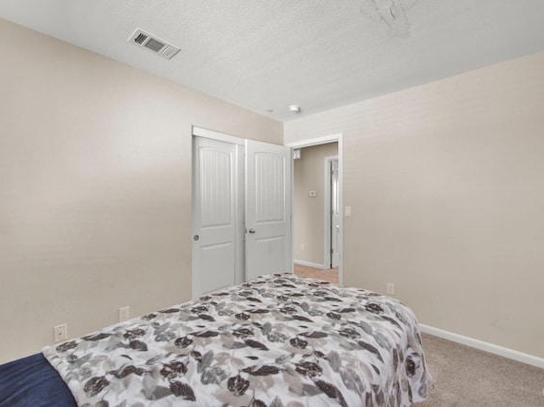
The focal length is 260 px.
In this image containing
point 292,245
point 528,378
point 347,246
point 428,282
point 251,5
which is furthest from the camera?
point 292,245

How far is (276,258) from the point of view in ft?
11.8

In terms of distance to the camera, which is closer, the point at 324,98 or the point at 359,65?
the point at 359,65

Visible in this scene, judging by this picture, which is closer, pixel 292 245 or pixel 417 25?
pixel 417 25

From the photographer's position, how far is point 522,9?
62.8 inches

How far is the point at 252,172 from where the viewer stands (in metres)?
3.30

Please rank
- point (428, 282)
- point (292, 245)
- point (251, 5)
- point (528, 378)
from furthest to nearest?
point (292, 245) → point (428, 282) → point (528, 378) → point (251, 5)

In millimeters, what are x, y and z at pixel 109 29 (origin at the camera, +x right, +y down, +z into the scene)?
(-1134, -1209, 1800)

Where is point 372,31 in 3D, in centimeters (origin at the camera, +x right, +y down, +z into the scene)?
(71, -120, 182)

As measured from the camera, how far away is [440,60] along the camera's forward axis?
7.13ft

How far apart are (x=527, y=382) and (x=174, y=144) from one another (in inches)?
135

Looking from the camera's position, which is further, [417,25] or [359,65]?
[359,65]

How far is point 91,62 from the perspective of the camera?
206 cm

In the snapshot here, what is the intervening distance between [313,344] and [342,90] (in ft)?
8.29

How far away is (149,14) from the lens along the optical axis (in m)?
1.64

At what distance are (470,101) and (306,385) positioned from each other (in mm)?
2718

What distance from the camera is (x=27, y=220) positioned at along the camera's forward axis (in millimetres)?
1772

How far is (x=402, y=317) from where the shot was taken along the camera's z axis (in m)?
1.38

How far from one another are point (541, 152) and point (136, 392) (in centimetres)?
297

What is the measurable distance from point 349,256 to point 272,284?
5.17ft

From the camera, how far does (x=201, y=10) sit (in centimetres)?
160

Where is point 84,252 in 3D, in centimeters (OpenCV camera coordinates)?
(-146, 38, 201)

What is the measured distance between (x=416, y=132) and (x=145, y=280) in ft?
9.84
